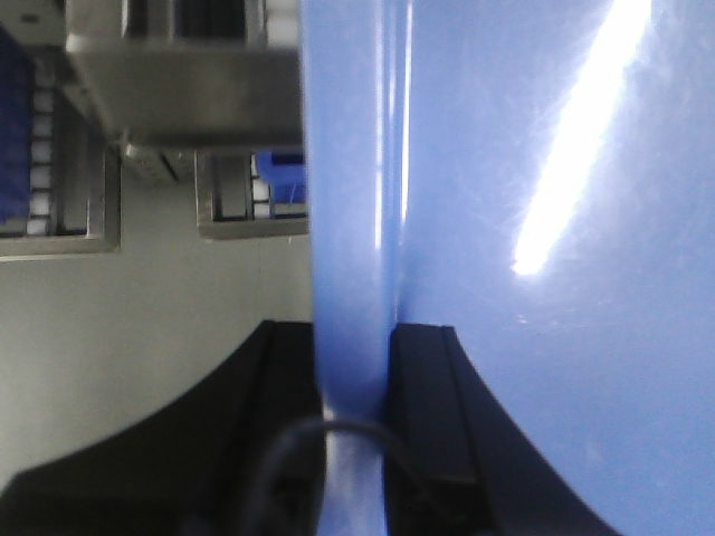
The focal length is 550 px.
Q: Relative to the blue tray at (536, 223), how far back does the surface at (180, 213) sit (centimeters)?
A: 90.0 cm.
Q: Relative to the surface at (566, 515), how far back does the surface at (524, 241) sit (centimeters)?
A: 9.3 cm.
Q: Relative to the surface at (498, 73), how far back does the surface at (193, 292) sit (centimeters)?
A: 88.6 cm.
